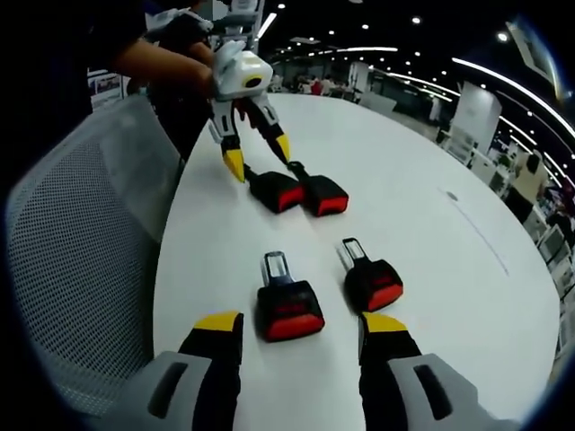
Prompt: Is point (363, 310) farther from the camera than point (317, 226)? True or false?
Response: False.

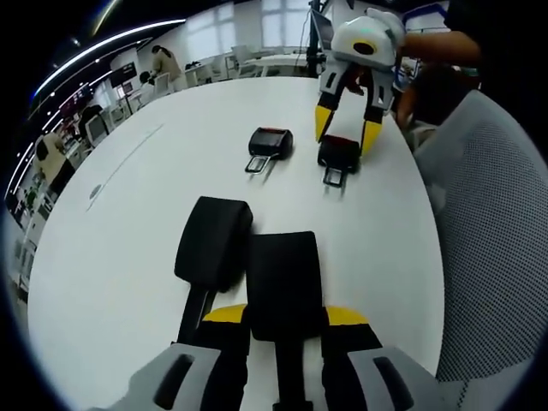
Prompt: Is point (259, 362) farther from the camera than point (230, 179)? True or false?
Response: False.

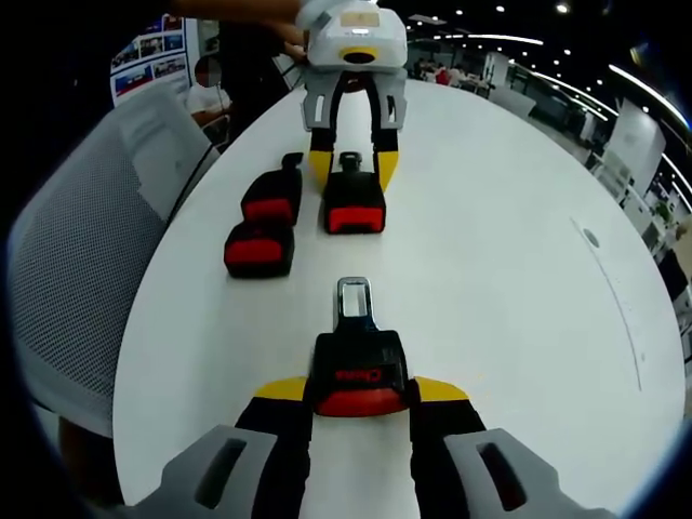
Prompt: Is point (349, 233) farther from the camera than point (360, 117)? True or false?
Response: False.

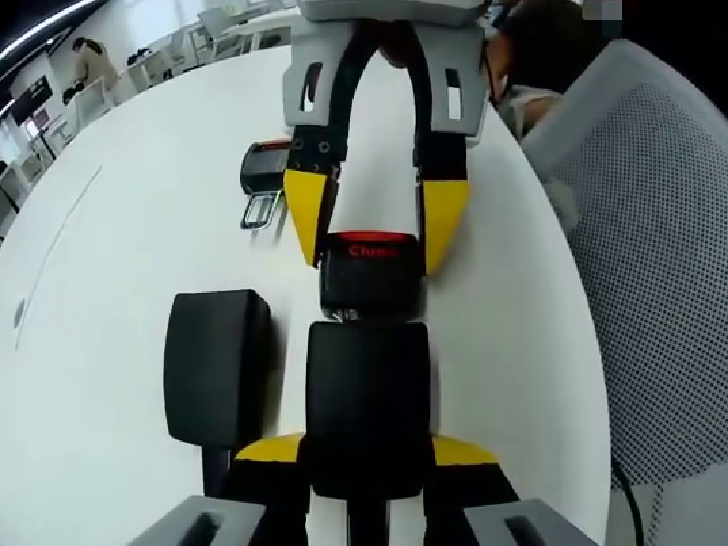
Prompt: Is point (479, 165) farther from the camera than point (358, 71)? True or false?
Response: True.

